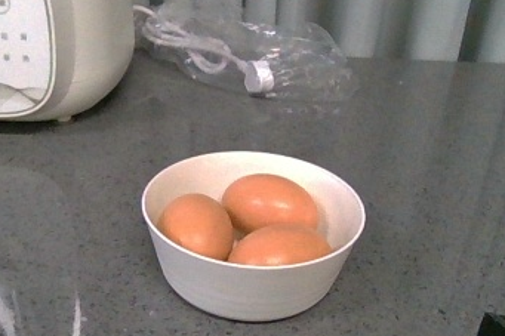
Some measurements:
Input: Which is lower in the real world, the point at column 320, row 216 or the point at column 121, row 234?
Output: point at column 121, row 234
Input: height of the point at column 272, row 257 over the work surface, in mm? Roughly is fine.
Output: 42
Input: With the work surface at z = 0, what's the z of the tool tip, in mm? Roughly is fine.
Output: 137
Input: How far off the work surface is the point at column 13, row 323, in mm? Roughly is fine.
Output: 0
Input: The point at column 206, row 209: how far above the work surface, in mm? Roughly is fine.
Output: 43
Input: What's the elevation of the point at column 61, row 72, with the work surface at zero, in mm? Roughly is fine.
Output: 60
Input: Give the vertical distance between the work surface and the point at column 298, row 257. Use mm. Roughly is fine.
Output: 41
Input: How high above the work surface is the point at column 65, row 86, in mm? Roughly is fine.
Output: 46
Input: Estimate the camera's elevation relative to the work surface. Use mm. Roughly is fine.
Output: 207
